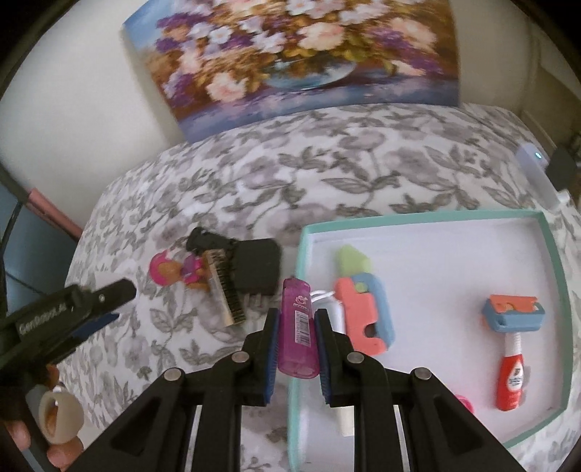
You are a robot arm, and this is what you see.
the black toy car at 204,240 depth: 24.0 centimeters.
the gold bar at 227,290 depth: 21.0 centimeters.
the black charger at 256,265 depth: 20.8 centimeters.
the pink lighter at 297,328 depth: 10.4 centimeters.
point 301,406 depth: 16.3 centimeters.
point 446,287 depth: 16.7 centimeters.
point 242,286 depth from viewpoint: 20.2 centimeters.
